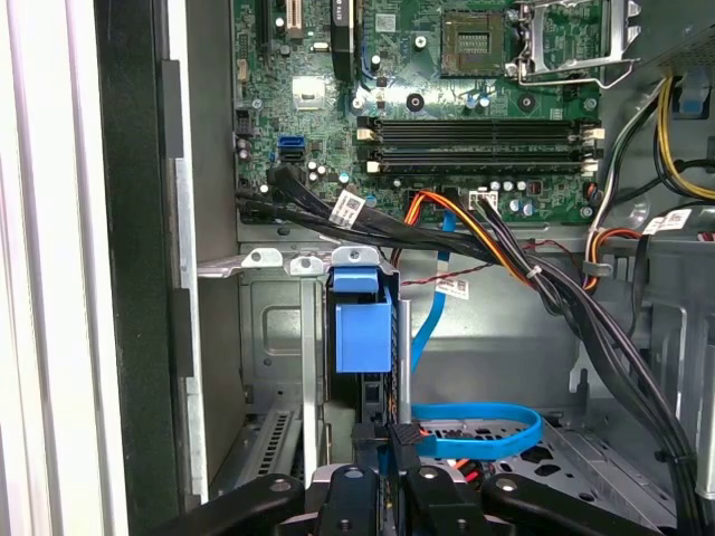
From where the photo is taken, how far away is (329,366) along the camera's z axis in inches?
6.78

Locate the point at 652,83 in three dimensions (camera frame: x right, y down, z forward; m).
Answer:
(0.202, -0.130, 0.298)

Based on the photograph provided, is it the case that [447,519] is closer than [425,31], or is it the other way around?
[447,519]

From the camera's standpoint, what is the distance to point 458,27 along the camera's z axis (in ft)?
0.957

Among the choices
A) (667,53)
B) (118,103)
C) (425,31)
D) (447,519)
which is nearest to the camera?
(447,519)

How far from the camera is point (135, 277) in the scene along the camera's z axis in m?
0.147

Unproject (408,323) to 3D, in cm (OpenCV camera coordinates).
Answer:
(2.1, 2.0, 18.0)

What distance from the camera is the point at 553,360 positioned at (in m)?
0.334

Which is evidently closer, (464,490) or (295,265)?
(464,490)

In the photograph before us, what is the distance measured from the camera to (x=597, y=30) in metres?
0.291

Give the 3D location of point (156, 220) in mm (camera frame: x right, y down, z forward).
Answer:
(-66, -18, 146)

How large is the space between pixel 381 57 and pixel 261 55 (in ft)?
0.260

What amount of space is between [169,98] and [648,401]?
239 millimetres

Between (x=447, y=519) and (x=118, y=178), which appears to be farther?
(x=118, y=178)

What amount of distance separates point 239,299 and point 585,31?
299 millimetres

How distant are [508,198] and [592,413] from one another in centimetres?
16.6

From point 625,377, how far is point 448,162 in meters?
0.160

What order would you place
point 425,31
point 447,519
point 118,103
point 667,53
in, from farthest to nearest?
point 425,31 → point 667,53 → point 118,103 → point 447,519

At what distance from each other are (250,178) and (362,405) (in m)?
0.183

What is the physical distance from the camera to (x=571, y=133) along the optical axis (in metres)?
0.292

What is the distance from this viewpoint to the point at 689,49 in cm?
24.3

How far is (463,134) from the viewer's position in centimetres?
29.3

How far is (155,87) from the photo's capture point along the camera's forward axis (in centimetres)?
14.3
